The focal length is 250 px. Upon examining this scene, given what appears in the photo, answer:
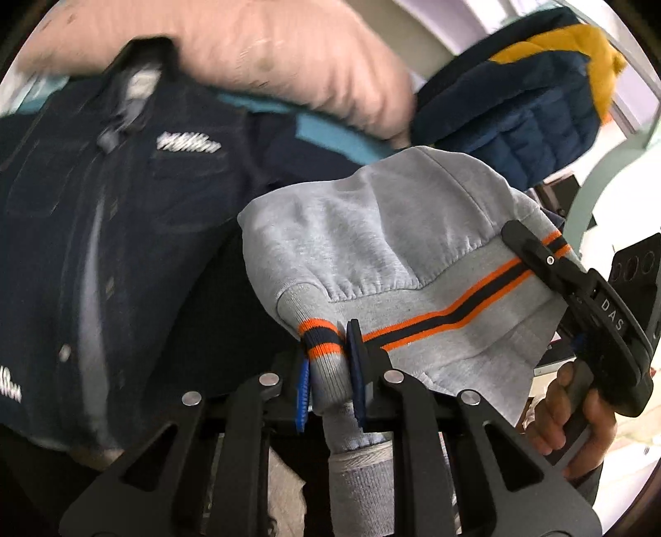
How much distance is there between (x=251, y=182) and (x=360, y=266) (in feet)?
0.85

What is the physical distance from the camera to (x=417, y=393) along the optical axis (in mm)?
63

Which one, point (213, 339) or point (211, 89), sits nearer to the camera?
point (213, 339)

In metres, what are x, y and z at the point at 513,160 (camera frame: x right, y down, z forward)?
(0.577, -0.334, 0.595)

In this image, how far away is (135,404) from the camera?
15.5 cm

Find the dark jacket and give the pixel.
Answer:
[103,198]

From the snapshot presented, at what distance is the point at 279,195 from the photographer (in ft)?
0.52

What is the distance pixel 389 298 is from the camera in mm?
132

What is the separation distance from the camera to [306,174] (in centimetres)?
39.2

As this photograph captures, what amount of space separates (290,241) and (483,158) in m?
0.75

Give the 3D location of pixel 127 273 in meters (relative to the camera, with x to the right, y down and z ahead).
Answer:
(-0.216, 0.007, 0.204)

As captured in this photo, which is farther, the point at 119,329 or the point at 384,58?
the point at 384,58

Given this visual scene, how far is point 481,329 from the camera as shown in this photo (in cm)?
11.3

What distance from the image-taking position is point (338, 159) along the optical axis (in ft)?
1.55

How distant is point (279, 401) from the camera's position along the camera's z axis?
66mm

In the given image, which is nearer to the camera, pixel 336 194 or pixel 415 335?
pixel 415 335

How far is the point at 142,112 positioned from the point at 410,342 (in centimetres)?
45.6
